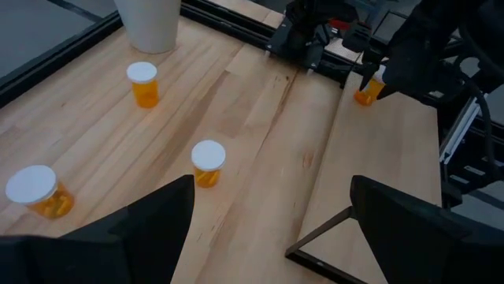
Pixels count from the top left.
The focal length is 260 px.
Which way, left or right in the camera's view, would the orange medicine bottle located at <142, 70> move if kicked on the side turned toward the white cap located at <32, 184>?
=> right
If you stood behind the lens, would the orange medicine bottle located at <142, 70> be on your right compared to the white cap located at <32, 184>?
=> yes
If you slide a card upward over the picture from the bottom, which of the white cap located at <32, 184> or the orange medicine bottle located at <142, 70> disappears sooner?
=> the white cap
